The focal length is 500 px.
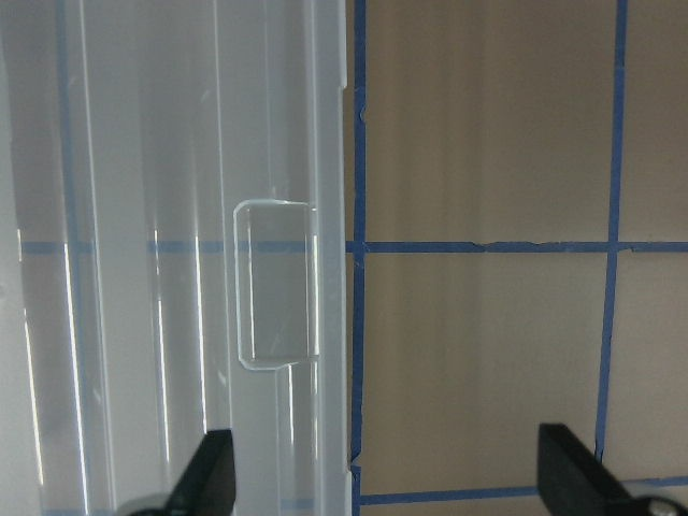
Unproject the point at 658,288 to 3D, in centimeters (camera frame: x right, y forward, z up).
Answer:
(29.9, 47.7, -2.9)

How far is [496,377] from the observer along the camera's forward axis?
0.471 metres

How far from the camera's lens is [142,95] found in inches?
16.08

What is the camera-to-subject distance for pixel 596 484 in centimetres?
11.2

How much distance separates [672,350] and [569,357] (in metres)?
0.107

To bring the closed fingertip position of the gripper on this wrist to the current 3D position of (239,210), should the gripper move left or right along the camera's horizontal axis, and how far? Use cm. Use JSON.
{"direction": "left", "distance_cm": 10.3}

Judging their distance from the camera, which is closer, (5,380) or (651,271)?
(5,380)

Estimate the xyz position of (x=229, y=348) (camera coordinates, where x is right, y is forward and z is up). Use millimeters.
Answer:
(-103, 441, -80)

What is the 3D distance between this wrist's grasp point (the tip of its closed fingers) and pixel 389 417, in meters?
0.319

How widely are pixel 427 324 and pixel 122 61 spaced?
13.43 inches

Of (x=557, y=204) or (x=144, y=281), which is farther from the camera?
(x=557, y=204)

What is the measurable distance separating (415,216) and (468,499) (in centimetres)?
27.9

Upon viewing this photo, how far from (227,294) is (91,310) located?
0.374ft

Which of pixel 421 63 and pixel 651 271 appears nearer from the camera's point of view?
pixel 421 63

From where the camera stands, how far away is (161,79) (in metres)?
0.408

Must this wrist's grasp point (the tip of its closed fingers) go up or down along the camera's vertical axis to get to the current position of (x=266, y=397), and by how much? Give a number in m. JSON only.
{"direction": "down", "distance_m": 0.068}

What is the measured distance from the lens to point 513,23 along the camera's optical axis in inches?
16.99

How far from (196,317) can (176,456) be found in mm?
129

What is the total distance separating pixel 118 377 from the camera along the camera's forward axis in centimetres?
43.4

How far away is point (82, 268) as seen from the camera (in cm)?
42.0

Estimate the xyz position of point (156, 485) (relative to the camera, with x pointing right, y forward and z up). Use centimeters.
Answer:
(-17.1, 45.0, -20.5)

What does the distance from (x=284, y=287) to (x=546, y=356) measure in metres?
0.256

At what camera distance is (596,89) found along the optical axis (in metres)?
0.446

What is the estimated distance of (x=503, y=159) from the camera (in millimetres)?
446

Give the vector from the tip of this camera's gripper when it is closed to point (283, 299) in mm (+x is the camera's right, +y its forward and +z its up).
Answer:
(-67, 281, 21)
